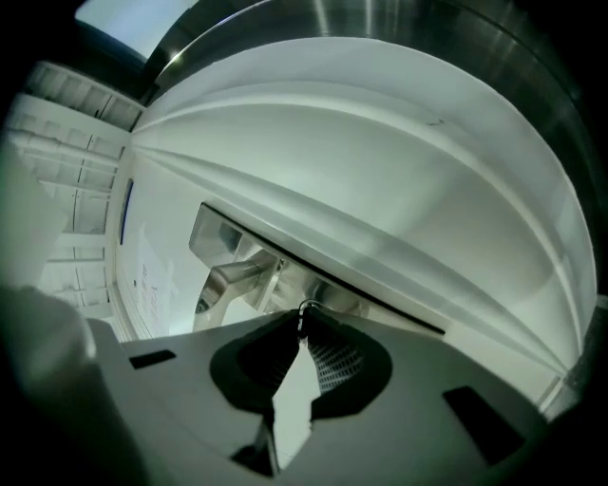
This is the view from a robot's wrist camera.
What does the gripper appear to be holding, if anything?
Nothing that can be seen
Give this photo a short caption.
Gripper facing a shiny metal handle
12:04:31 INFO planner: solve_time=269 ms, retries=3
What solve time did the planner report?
269 ms
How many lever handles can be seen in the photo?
One
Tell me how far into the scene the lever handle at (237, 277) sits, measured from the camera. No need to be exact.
0.10 m, roughly.
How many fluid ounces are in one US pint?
16 fluid ounces
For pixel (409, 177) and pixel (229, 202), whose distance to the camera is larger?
Pixel (229, 202) sits farther back.
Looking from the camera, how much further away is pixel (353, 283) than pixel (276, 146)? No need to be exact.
Roughly 0.02 m.
